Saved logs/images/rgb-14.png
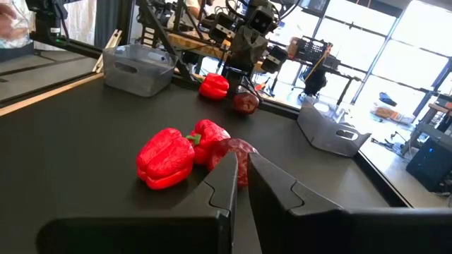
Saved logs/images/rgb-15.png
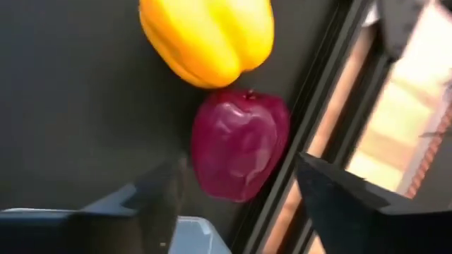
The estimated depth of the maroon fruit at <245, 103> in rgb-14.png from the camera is 25.0 inches.
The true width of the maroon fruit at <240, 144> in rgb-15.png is 2.5 inches.
